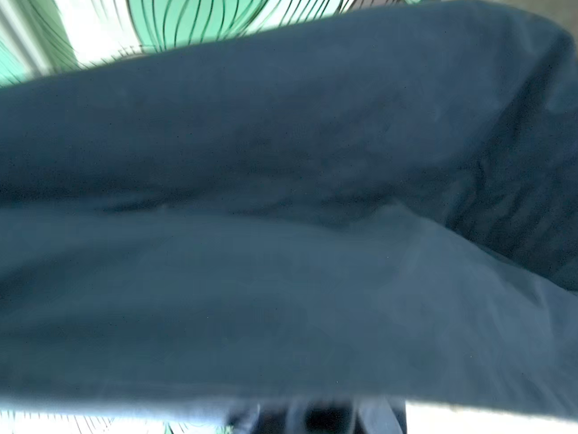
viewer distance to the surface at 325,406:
8.1 cm
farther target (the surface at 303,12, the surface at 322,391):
The surface at 303,12
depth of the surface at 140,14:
33.6 cm
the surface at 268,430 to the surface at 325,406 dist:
1.8 cm
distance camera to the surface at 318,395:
8.4 cm
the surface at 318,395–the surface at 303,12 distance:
35.1 cm
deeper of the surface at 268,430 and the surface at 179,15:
The surface at 179,15
